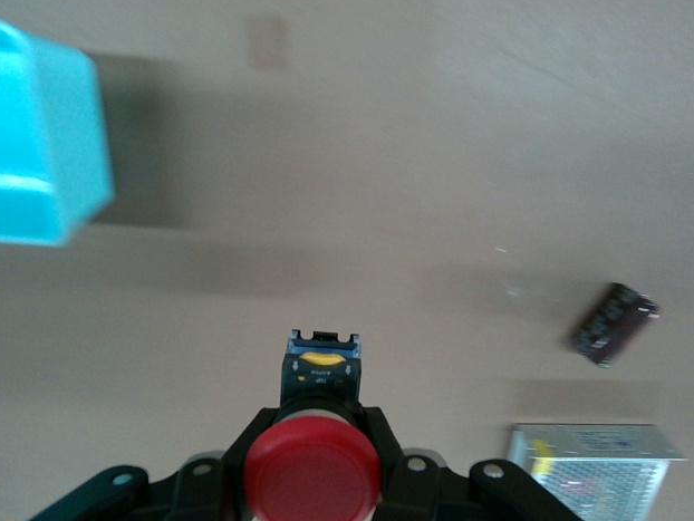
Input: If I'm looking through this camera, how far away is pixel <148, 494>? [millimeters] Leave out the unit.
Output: 105
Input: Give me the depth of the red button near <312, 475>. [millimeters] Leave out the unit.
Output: 114
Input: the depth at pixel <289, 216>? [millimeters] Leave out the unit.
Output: 307
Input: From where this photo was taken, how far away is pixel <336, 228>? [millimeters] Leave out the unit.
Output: 310
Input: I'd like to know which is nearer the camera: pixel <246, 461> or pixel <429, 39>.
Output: pixel <246, 461>
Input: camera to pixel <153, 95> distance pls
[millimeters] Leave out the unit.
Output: 275
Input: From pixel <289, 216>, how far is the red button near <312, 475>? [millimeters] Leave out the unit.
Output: 214
